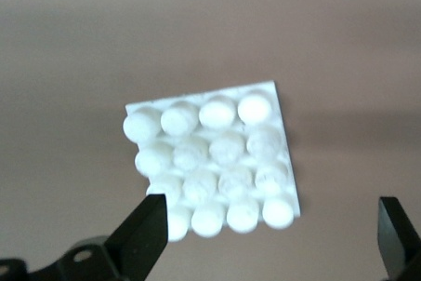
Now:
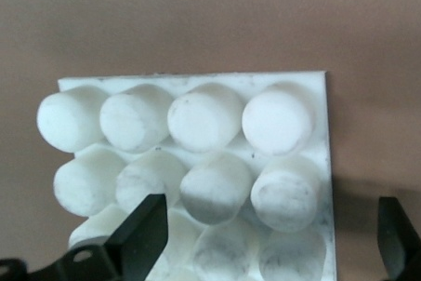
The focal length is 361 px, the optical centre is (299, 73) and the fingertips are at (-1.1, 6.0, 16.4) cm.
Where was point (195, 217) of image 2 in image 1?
[219, 164]
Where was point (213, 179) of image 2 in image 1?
[226, 142]
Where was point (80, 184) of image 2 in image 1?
[152, 159]
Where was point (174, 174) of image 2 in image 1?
[203, 146]
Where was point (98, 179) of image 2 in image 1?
[161, 155]
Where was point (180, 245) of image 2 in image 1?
[210, 183]
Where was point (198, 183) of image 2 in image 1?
[219, 146]
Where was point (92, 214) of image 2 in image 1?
[160, 175]
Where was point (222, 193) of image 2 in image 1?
[232, 148]
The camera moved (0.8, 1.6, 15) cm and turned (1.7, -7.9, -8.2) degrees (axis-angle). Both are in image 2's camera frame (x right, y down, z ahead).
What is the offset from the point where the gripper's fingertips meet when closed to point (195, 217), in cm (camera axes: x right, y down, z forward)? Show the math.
In image 1: (219, 164)
Lens distortion: small
Corrected for the turn = (219, 164) rotated by (-1.7, 7.9, 8.2) degrees = (257, 165)
Disparity in x = 257 − 195 = 62 px
Pixels from centre = 257 − 299 = -42 px
Depth = (focal length × move right − pixels from centre × move ahead) / disparity = (361 × 0.8 − (-42) × 15) / 62 = (288.8 − (-630)) / 62 = 918.8 / 62 = 14.8 cm
Right of the camera = (x − centre x) × depth / focal length = (195 − 299) × 14.8 / 361 = -4.3 cm
Down from the camera = (y − centre y) × depth / focal length = (217 − 73) × 14.8 / 361 = 5.9 cm
Offset = (right, down, depth) − fingertips = (-4.3, 5.9, 14.8) − (-1.1, 6.0, 16.4) = (-3.2, -0.1, -1.6) cm
Is that point where the fingertips would close? maybe
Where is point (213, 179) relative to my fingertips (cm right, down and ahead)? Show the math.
In image 1: (226, 142)
Lens distortion: small
Corrected for the turn = (226, 142) rotated by (-1.7, 7.9, 8.2) degrees = (267, 144)
Disparity in x = 267 − 213 = 54 px
Pixels from centre = 267 − 299 = -32 px
Depth = (focal length × move right − pixels from centre × move ahead) / disparity = (361 × 0.8 − (-32) × 15) / 54 = (288.8 − (-480)) / 54 = 768.8 / 54 = 14.2 cm
Right of the camera = (x − centre x) × depth / focal length = (213 − 299) × 14.2 / 361 = -3.4 cm
Down from the camera = (y − centre y) × depth / focal length = (179 − 73) × 14.2 / 361 = 4.2 cm
Offset = (right, down, depth) − fingertips = (-3.4, 4.2, 14.2) − (-1.1, 6.0, 16.4) = (-2.3, -1.8, -2.2) cm
Is that point where the fingertips would close? no
